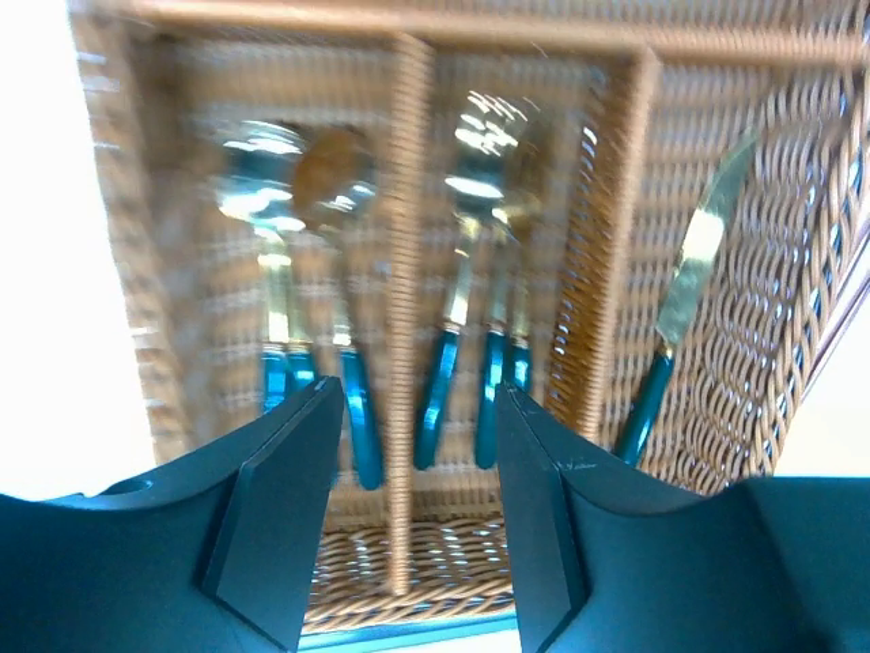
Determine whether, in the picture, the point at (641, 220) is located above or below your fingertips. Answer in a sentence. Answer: In the picture, the point at (641, 220) is above the fingertips.
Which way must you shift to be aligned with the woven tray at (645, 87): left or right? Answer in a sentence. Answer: To grasp the woven tray, the jaws have to slide right.
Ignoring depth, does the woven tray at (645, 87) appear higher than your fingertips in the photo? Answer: Yes.
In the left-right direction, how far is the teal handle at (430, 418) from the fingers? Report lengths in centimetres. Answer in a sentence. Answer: The horizontal offset in the image from the tool tip to the teal handle at (430, 418) is 0.3 cm to the right.
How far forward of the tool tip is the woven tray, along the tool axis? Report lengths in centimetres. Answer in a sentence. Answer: Ignoring sideways offset, the woven tray is ahead of the fingertips along the gripper's axis by 10.5 cm.
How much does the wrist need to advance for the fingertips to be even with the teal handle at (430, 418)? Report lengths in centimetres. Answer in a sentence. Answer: Ignoring sideways offset, the teal handle at (430, 418) is ahead of the fingertips along the gripper's axis by 6.0 cm.
